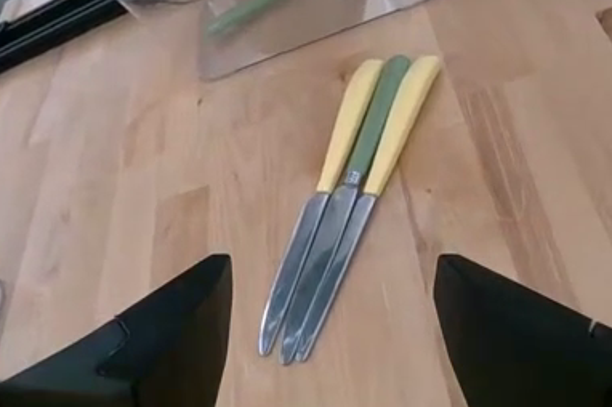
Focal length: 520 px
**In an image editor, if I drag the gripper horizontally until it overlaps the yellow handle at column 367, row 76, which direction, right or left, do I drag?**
Right.

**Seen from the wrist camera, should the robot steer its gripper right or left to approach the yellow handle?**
Right.

